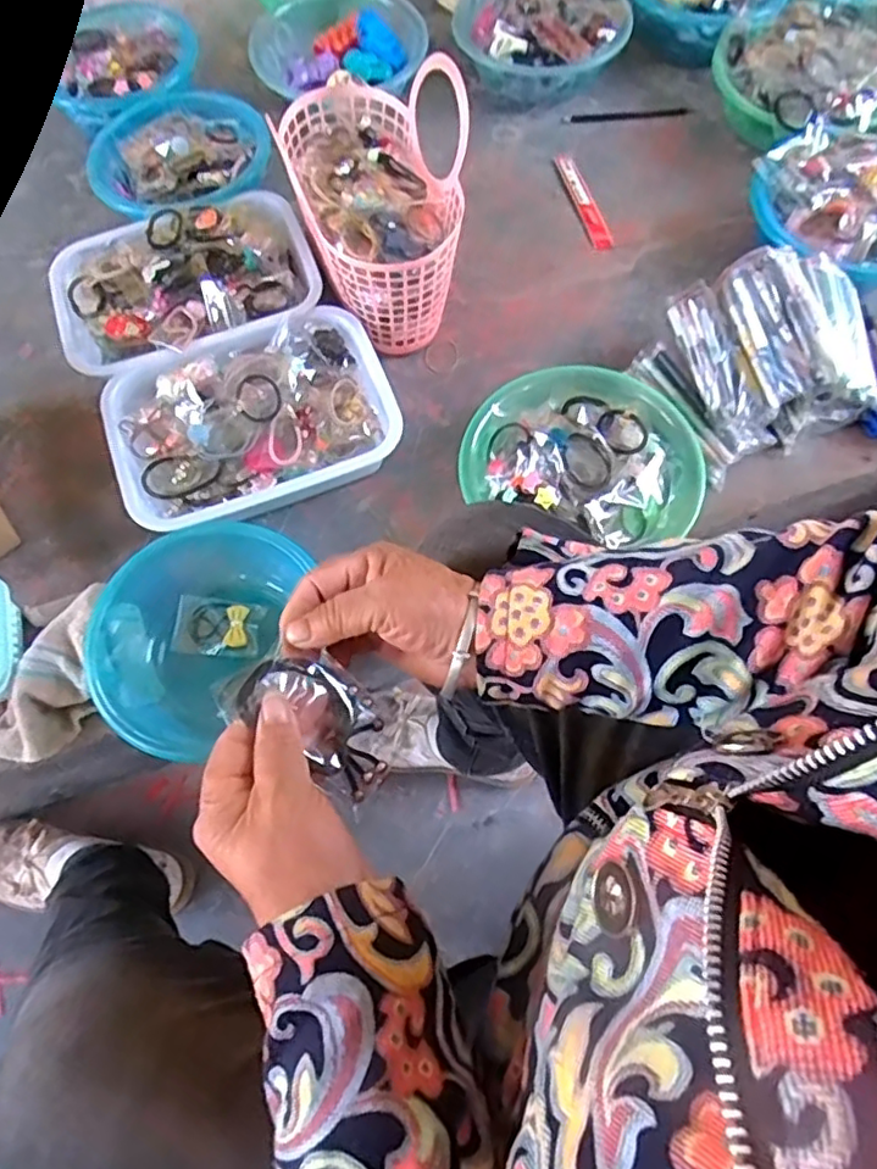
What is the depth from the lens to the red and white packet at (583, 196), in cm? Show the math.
Opposite edges: (560, 154), (606, 250)
Actual span across the line of sight ≈ 14.2 cm
Span in the image = √((606 - 560)² + (250 - 154)²) = 106 px
Focal length ≈ 700 px
Distance = focal length × actual span / span in the image = 700 × 14.2 / 106 = 93.8 cm
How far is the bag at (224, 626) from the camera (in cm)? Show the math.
Opposite edges: (175, 619), (265, 619)
Actual span across the line of sight ≈ 9.1 cm
Span in the image = 265 - 175 = 90 px
Distance = focal length × actual span / span in the image = 700 × 9.1 / 90 = 70.8 cm
